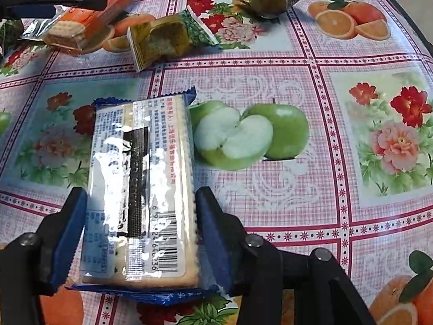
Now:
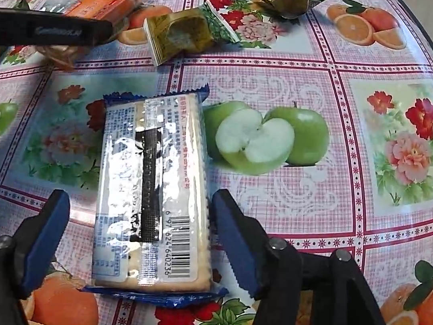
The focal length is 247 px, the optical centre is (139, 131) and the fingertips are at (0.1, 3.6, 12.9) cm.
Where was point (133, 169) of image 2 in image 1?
[121, 167]
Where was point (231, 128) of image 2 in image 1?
[209, 126]
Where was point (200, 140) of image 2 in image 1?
[186, 137]
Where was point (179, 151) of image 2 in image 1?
[165, 148]
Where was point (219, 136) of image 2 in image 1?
[197, 134]
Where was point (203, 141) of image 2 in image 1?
[188, 138]
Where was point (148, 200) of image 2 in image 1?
[135, 196]
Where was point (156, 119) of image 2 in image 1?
[144, 119]
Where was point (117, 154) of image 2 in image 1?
[105, 153]
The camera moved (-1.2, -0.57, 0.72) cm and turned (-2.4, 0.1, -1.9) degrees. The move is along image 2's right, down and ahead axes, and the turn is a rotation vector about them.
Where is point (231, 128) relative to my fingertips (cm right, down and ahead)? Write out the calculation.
In image 1: (209, 126)
Lens distortion: too large to triangulate
Estimated depth ≈ 14.1 cm
Right of the camera ≈ 5.5 cm
Down from the camera ≈ -0.2 cm
From the fingertips = (right, down, depth) - fingertips = (5.5, -0.2, 14.1) - (0.1, 3.6, 12.9) = (5.4, -3.8, 1.2) cm
Would the fingertips close on that exact spot? no
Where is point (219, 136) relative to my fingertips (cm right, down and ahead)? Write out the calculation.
In image 1: (197, 134)
Lens distortion: too large to triangulate
Estimated depth ≈ 14.1 cm
Right of the camera = (x - centre x) * depth / focal length = (219 - 139) * 14.1 / 247 = 4.6 cm
Down from the camera = (y - centre y) * depth / focal length = (136 - 131) * 14.1 / 247 = 0.3 cm
From the fingertips = (right, down, depth) - fingertips = (4.6, 0.3, 14.1) - (0.1, 3.6, 12.9) = (4.5, -3.3, 1.2) cm
Would the fingertips close on that exact spot? no
